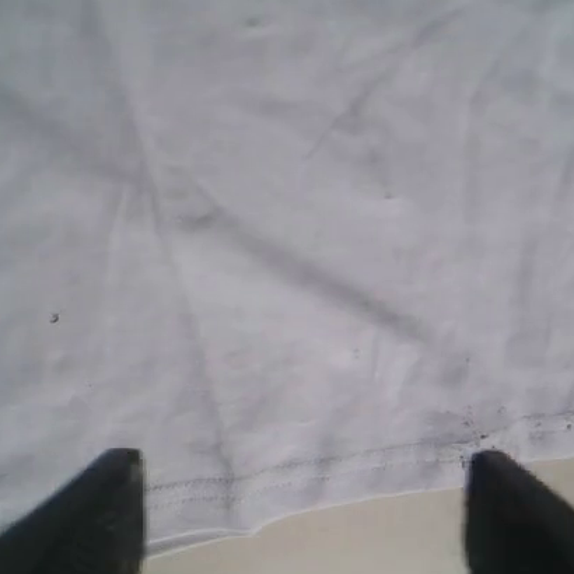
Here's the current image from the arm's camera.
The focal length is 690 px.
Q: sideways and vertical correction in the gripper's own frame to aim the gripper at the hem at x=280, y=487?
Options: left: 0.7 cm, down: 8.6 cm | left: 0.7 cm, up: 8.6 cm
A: left: 0.7 cm, down: 8.6 cm
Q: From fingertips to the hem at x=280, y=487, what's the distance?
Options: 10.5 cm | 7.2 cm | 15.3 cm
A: 15.3 cm
